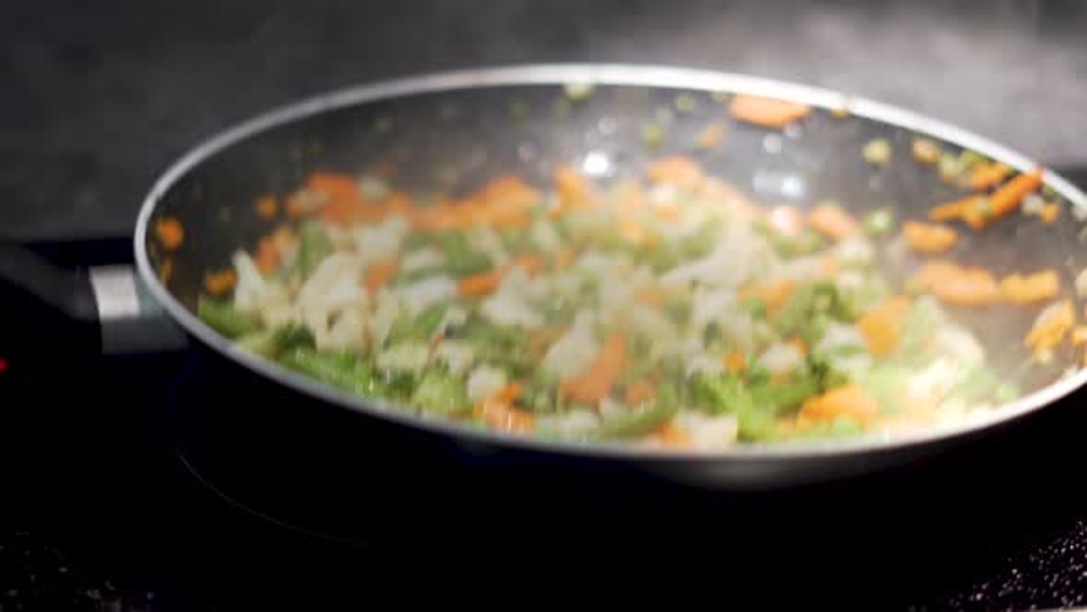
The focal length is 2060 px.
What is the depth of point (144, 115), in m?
0.731
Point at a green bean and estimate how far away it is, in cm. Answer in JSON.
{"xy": [227, 317], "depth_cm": 59.4}
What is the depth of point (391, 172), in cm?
68.9
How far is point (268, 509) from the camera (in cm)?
53.9
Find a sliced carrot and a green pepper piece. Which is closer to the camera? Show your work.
Sliced carrot: pixel (957, 282), depth ≈ 66.0 cm
Green pepper piece: pixel (638, 421), depth ≈ 54.3 cm
Depths: 54.3 < 66.0
Closer: green pepper piece
